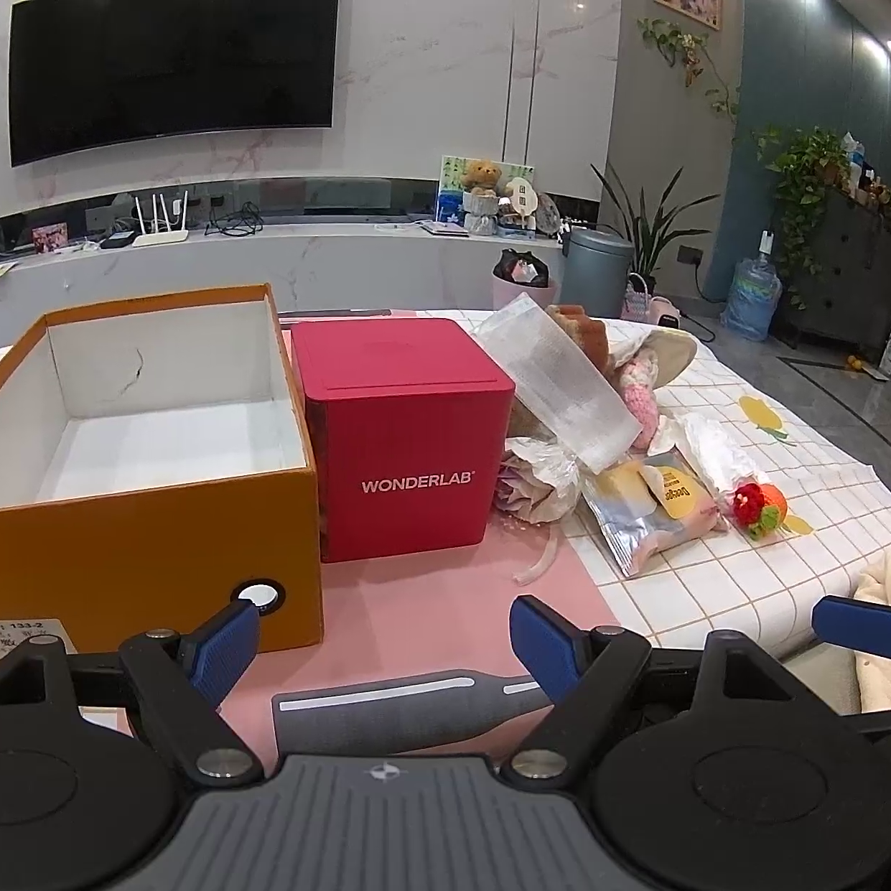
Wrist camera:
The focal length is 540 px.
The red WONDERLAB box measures 11 centimeters across.
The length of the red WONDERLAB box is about 15 centimeters.
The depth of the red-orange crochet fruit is 35 centimeters.
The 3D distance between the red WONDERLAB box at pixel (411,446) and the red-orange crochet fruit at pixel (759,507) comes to 29 centimeters.
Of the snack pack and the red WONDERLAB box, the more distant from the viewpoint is the snack pack.
